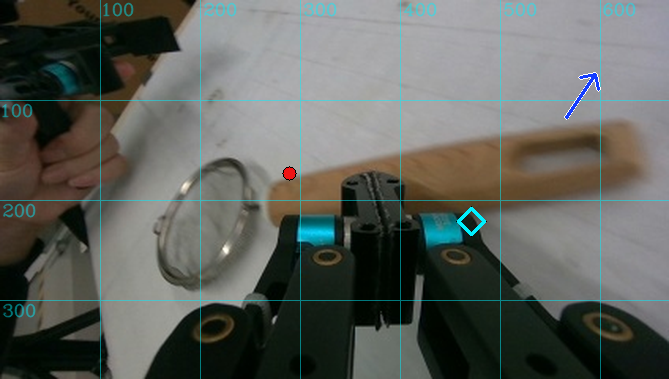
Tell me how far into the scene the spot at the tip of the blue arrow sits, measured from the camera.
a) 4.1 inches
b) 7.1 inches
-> a
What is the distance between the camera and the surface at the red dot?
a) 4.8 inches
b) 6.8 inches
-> b
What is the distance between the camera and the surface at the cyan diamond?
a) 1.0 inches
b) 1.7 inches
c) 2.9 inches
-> c
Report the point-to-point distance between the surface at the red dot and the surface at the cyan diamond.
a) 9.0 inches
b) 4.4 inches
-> b
